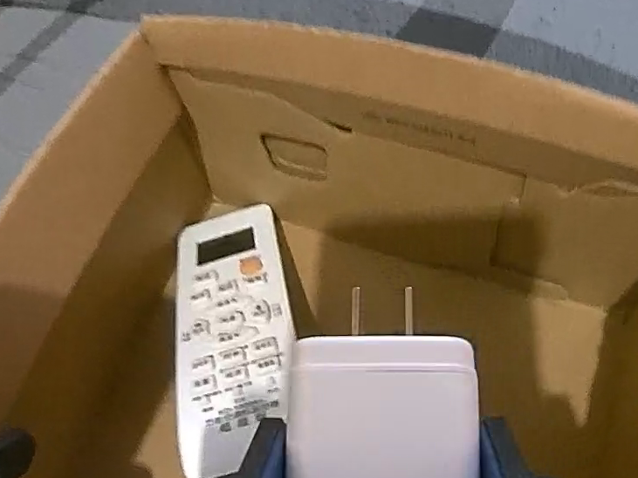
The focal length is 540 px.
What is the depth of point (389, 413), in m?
0.108
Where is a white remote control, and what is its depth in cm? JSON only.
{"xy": [230, 289], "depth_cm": 21.2}
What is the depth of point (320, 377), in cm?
11.2
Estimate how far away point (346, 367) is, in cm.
11.2
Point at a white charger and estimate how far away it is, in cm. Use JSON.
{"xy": [381, 411], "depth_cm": 10.9}
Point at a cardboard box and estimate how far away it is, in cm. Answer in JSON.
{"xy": [570, 229], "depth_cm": 19.0}
